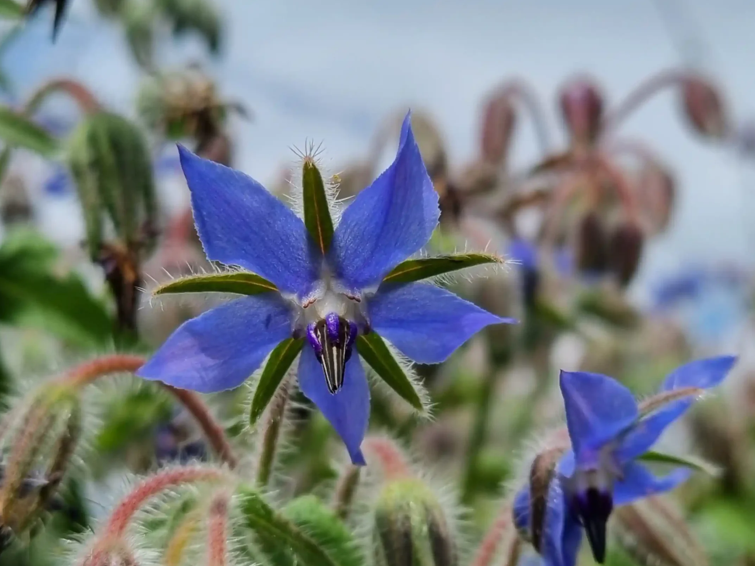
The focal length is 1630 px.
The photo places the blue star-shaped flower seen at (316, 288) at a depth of 12.8 centimeters.
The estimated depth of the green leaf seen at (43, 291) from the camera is 16.3 centimeters.
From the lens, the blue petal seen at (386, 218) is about 12.2 centimeters away.
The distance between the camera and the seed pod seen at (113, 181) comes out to 15.3 centimeters.
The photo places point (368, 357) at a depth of 12.8 centimeters.
